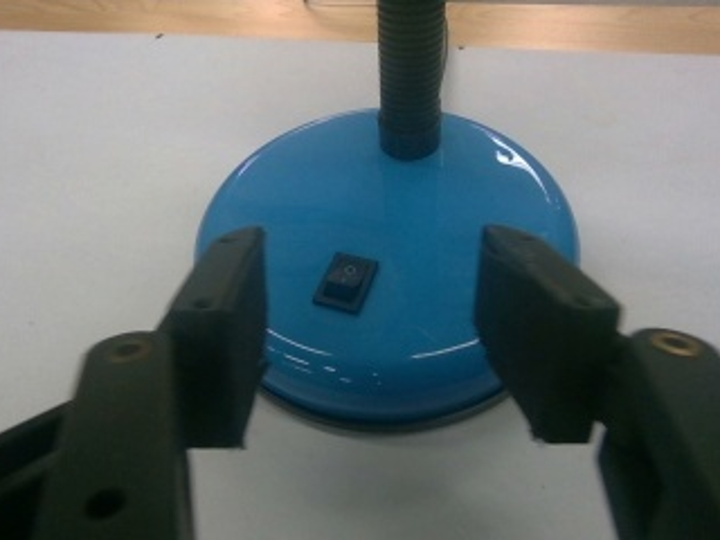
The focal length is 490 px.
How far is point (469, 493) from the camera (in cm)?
13.9
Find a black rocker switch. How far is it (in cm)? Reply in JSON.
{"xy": [349, 280], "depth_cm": 15.6}
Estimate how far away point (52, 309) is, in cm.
19.5
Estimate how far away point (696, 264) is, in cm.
18.1
